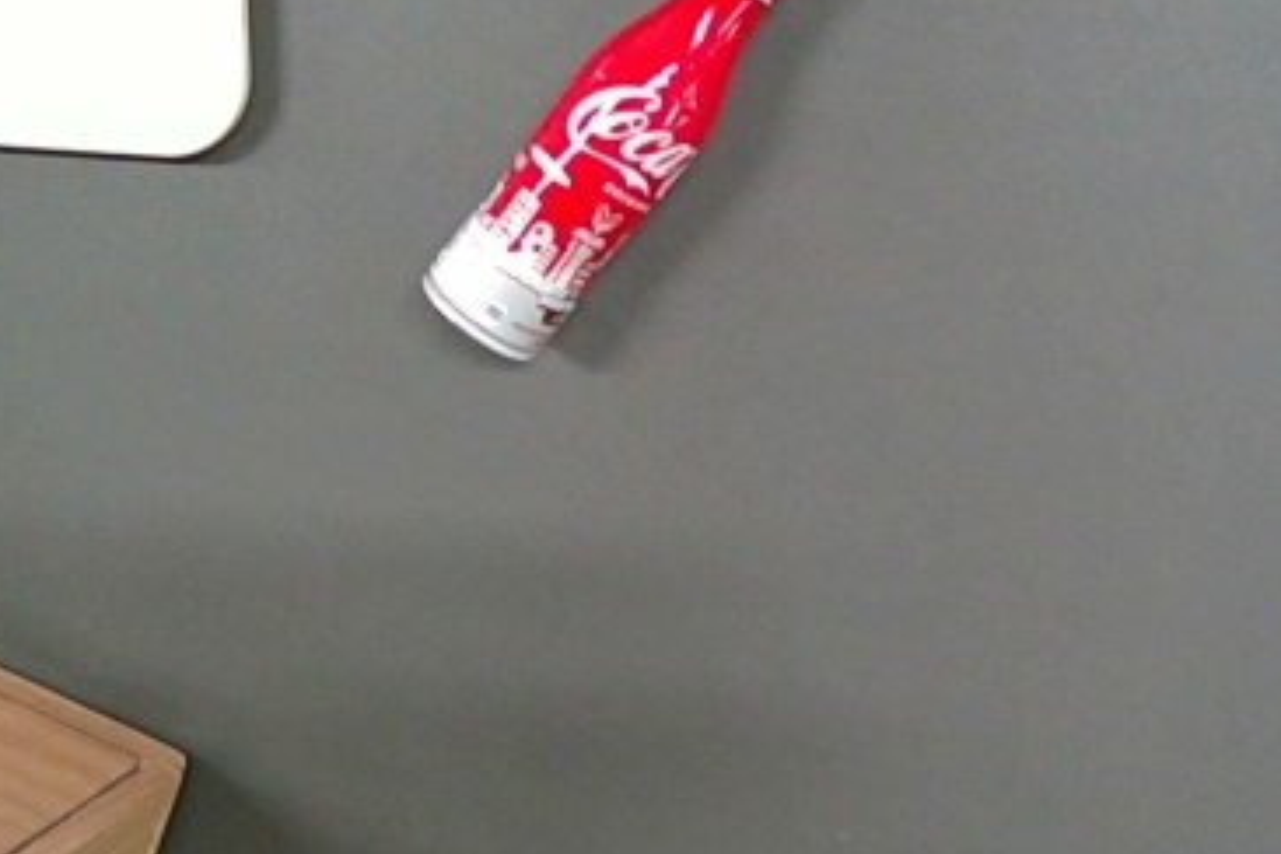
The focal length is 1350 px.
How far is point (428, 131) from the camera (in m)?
0.54
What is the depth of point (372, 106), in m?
0.54
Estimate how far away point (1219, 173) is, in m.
0.51
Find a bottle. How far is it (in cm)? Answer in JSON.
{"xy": [603, 176], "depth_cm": 48.6}
